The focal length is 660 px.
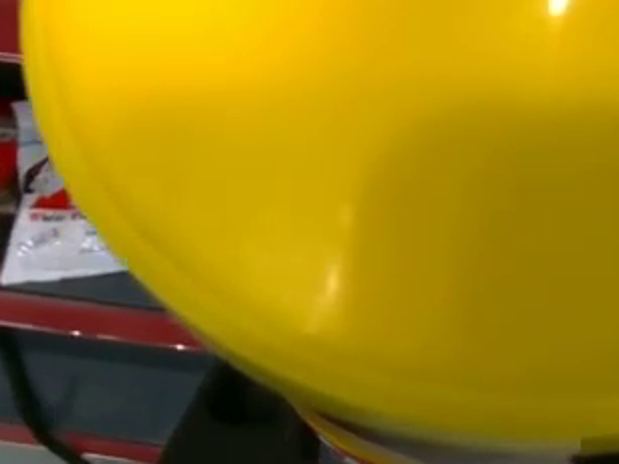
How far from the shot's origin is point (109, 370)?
112.1cm

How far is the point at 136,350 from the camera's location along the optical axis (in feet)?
3.714

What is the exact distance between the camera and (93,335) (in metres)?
0.765

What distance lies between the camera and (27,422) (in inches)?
43.11

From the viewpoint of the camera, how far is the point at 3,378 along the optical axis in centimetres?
113.6

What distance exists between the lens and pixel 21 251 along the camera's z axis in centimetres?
76.2

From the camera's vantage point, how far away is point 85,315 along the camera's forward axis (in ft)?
2.492

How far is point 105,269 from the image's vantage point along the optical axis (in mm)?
748

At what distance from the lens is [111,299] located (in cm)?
74.9
